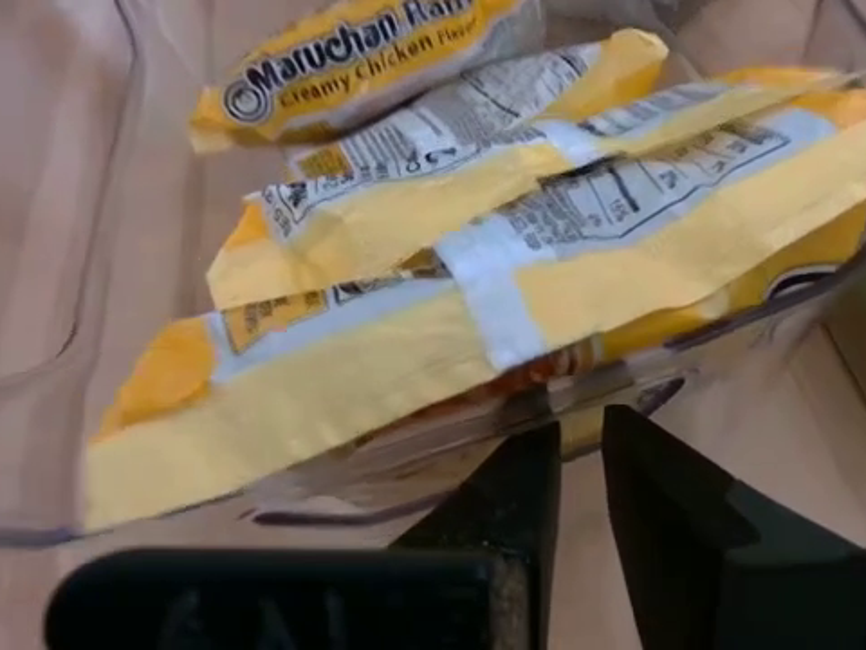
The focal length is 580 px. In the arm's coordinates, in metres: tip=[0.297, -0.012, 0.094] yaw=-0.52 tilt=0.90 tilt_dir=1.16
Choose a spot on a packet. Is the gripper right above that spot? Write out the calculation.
Packet: at (370, 51)
Going straight down, the gripper lands at: (593, 533)
Offset right in the picture ~ -0.058 m
Offset up in the picture ~ 0.128 m
Picture right, in the arm's axes = (cos(yaw), sin(yaw)) = (cos(-0.52), sin(-0.52)) = (0.868, -0.497)
Picture up, in the arm's axes = (-sin(yaw), cos(yaw)) = (0.497, 0.868)
Move = offset right * picture right + offset up * picture up = -0.058 * (0.868, -0.497) + 0.128 * (0.497, 0.868) = (0.013, 0.140) m
New position = tip + move = (0.297, -0.012) + (0.013, 0.140) = (0.310, 0.128) m
Distance to move = sqrt(0.013**2 + 0.140**2) = 0.141 m
Lined up (within 0.02 m)? 0.141 >= 0.02, so no
